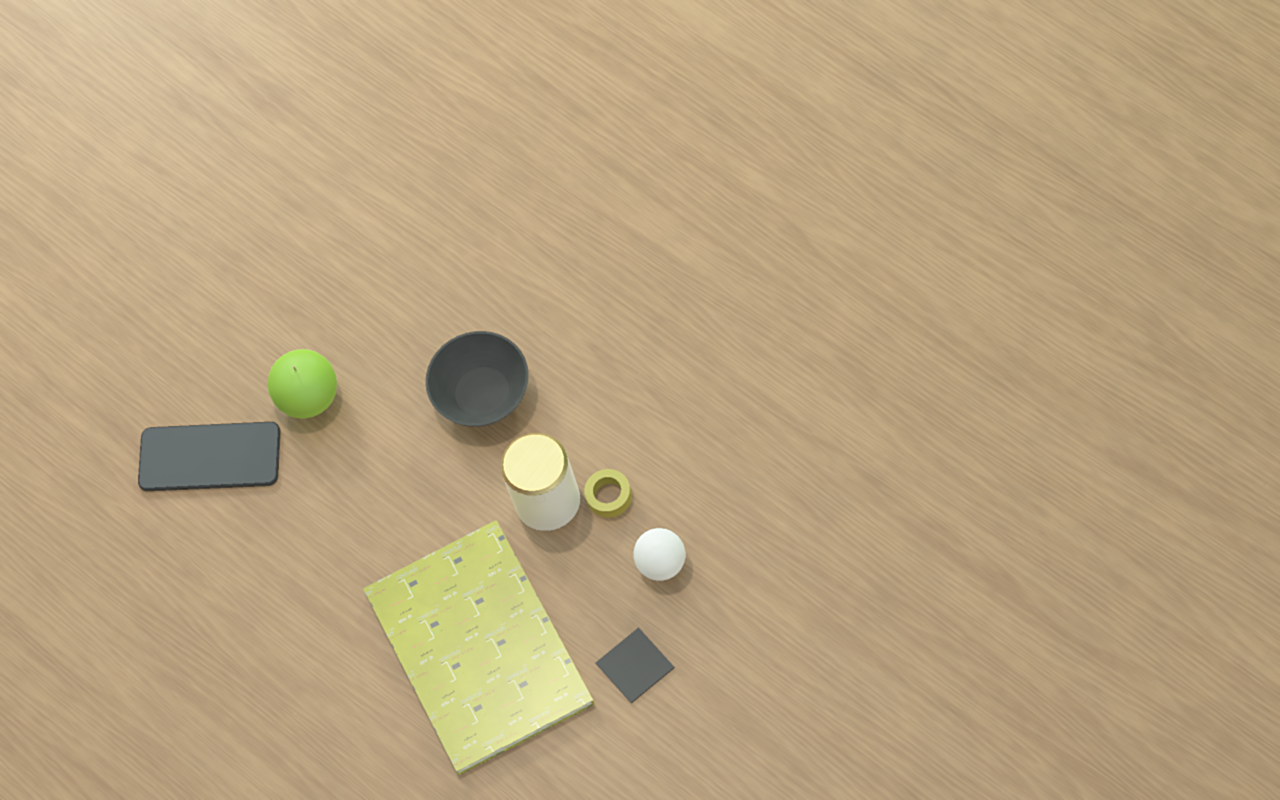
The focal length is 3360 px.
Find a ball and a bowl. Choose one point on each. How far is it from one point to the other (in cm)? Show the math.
Ball: at (659, 554), depth ≈ 364.5 cm
Bowl: at (477, 378), depth ≈ 381.5 cm
Difference in the image plane ≈ 28.2 cm
Depth difference = 381.5 - 364.5 = 17.0 cm
Distance = sqrt(difference in the image plane^2 + depth difference^2) = sqrt(28.2^2 + 17.0^2) = 32.9 cm
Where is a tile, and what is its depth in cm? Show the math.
Pixel: (634, 665)
Edge pixels: (613, 683), (656, 647)
Size in the image = sqrt((656 - 613)^2 + (683 - 647)^2) = 56 px
Actual size ≈ 6.1 cm
Distance from the camera = focal length * actual size / size in the image = 3360 * 6.1 / 56 = 366.0 cm
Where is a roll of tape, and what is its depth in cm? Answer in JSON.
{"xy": [612, 506], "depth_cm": 371.4}
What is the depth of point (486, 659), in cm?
366.1
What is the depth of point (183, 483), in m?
3.799
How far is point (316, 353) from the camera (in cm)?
379.6
